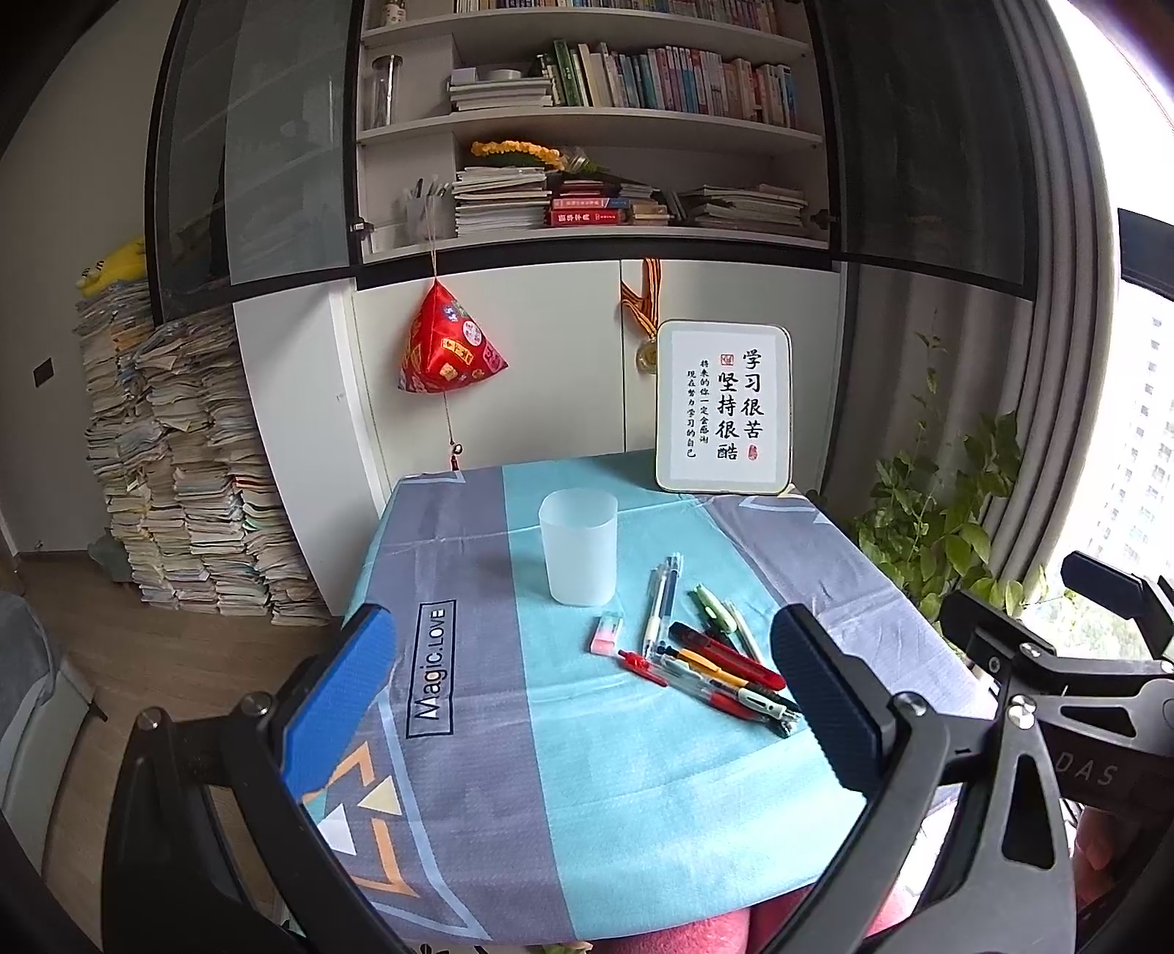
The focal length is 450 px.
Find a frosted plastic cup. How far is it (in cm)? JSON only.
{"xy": [578, 547], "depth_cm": 39.5}
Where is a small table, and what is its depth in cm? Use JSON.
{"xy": [470, 771], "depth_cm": 26.8}
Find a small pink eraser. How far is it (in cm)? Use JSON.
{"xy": [606, 635], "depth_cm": 38.0}
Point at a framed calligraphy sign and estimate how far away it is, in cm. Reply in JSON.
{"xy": [725, 408], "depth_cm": 59.6}
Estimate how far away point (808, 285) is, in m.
0.841
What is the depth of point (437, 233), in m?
0.750
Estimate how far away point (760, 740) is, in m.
0.281
